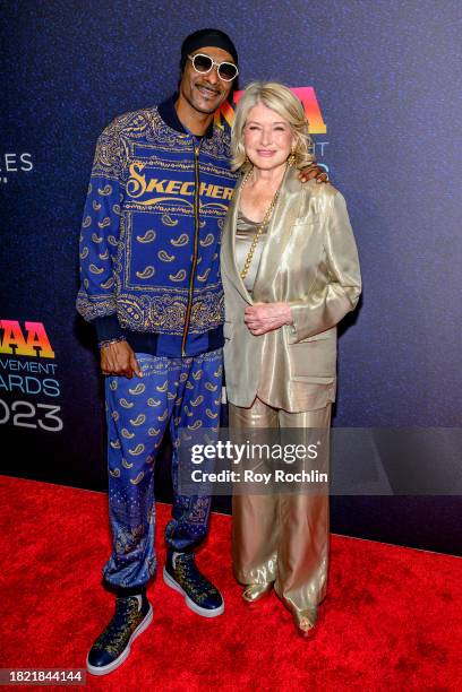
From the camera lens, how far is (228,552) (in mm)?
2893

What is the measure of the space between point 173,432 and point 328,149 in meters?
1.37

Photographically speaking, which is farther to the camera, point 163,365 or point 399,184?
point 399,184

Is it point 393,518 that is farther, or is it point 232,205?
point 393,518

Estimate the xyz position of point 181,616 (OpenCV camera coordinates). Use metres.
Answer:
(-0.20, 1.10, 2.43)

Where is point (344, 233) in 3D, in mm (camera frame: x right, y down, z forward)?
(395, -391, 2084)

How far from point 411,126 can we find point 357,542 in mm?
1956

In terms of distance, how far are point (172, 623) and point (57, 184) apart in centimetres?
213

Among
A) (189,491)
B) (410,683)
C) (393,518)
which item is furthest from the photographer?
(393,518)

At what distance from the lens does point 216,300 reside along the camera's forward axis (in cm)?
223

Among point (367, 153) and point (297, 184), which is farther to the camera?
point (367, 153)

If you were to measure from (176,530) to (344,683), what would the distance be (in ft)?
2.88

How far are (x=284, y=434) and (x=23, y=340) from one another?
1784 millimetres

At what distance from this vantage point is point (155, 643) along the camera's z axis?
2.28 metres

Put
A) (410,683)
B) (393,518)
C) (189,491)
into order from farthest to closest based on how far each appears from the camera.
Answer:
(393,518) > (189,491) > (410,683)

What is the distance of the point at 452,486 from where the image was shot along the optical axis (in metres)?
2.80

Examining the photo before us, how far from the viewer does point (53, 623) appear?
2373 mm

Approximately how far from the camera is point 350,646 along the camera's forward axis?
2.26 m

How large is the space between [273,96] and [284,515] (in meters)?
1.54

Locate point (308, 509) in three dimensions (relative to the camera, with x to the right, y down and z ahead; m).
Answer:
(0.30, 0.63, 2.30)

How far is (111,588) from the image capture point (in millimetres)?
2289

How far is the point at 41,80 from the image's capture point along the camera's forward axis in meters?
2.90

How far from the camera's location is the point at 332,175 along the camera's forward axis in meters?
2.60
